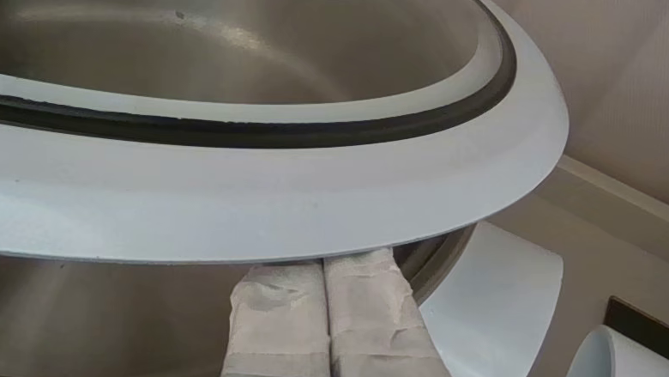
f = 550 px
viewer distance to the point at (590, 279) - 38.2 centimetres
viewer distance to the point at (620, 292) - 37.9 centimetres
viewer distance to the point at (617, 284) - 38.4 centimetres
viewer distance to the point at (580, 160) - 41.8 centimetres
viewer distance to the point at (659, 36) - 35.2 centimetres
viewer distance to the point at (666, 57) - 35.7 centimetres
